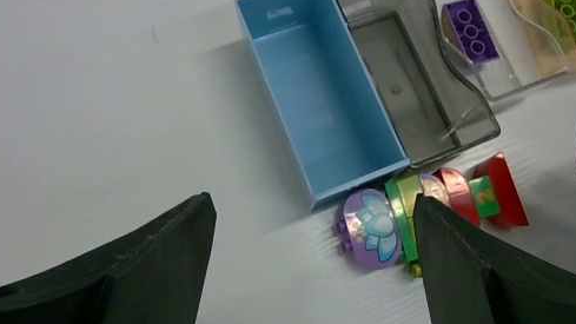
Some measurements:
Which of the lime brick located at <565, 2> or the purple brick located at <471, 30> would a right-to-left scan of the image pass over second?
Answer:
the purple brick
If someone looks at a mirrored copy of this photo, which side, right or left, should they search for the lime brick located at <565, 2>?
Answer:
left
